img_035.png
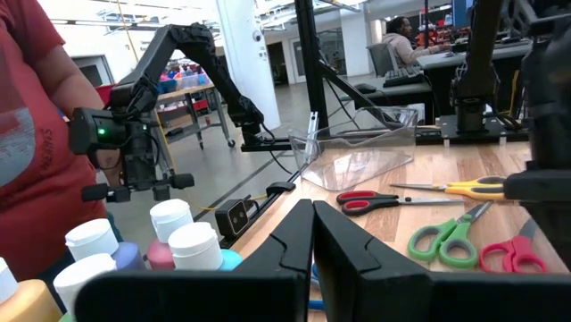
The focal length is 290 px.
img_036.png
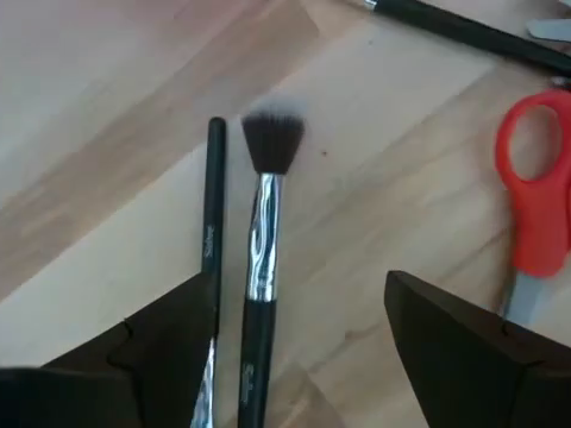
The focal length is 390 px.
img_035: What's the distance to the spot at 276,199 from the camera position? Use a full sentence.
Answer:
The spot at 276,199 appears at a camera distance of 586 mm.
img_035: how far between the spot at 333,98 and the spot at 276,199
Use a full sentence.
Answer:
Between the spot at 333,98 and the spot at 276,199, the distance is 387 mm.
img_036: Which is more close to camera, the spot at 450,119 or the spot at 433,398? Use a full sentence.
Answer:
Comparing the spot at 450,119 and the spot at 433,398, the smaller distance from the camera belongs to the spot at 433,398.
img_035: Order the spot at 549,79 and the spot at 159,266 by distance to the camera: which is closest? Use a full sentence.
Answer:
Out of the spot at 549,79 and the spot at 159,266, closest to the camera is the spot at 159,266.
